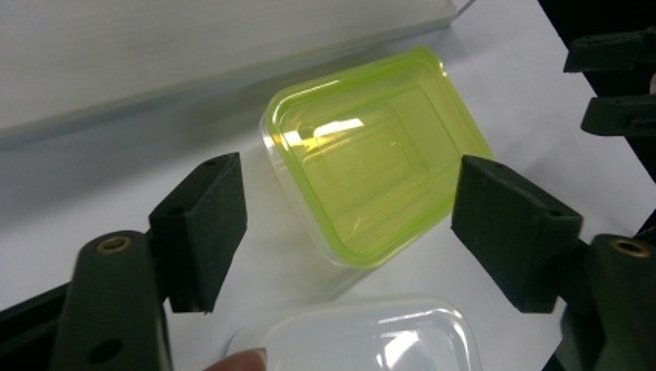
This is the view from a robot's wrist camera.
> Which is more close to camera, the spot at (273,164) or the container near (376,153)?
The spot at (273,164).
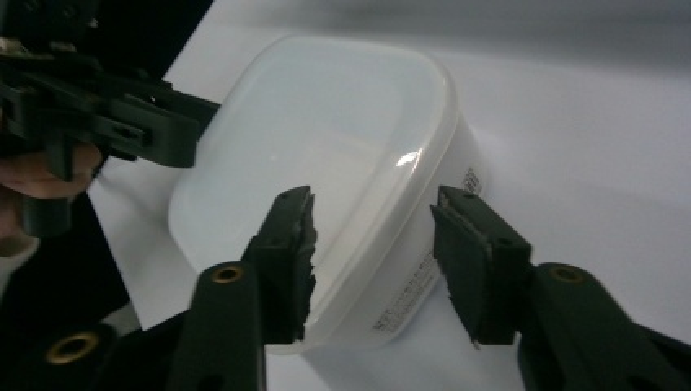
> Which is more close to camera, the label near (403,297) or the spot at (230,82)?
The label near (403,297).
